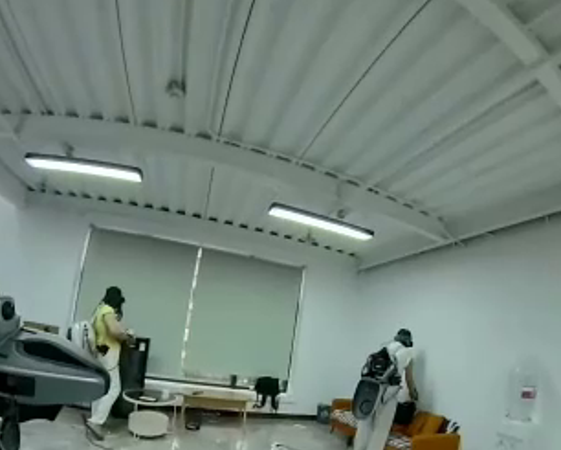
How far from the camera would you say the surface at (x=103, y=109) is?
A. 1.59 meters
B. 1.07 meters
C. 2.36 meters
C.

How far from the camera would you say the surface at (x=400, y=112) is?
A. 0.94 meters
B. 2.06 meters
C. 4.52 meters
B.

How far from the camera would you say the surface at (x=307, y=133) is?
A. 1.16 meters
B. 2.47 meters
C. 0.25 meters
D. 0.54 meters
B.

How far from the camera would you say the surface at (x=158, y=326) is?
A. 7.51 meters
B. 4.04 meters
B.

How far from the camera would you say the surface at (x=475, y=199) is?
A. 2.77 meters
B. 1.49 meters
A.

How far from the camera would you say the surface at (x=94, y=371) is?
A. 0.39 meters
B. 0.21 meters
B.

